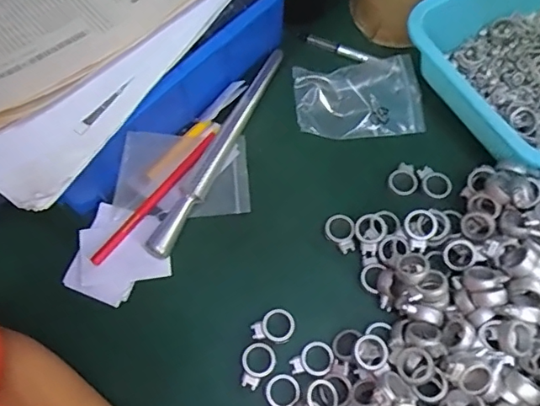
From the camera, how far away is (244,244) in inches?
17.69

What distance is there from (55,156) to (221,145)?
14.9cm

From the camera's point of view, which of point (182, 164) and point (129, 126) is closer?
point (129, 126)

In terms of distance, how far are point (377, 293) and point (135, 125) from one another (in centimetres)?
24.4

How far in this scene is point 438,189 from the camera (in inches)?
18.23

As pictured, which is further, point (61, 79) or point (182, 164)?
point (182, 164)

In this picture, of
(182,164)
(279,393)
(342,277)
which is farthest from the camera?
(182,164)

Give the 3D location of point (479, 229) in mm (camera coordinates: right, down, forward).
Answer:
(182, 23, 440)

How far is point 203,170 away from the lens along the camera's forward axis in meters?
0.464

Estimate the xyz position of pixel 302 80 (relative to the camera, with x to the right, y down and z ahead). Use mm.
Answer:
(32, -121, 502)

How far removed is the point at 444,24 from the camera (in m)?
0.486

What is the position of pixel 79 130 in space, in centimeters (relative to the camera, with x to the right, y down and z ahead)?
(-15.0, -5.7, 40.0)

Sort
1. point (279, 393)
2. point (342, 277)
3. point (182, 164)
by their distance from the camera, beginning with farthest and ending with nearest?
point (182, 164) → point (342, 277) → point (279, 393)

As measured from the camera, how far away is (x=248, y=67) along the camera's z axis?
512 mm

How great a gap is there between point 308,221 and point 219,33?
18.4 centimetres

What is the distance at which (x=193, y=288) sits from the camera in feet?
1.429

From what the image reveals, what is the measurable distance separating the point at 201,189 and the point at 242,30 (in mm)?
145

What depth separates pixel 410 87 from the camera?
501 millimetres

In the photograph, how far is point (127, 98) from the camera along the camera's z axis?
16.18 inches

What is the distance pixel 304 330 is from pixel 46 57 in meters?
0.307

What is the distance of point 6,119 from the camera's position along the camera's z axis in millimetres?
391

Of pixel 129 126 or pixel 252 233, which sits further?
pixel 252 233

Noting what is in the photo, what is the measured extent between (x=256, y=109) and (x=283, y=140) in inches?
1.71
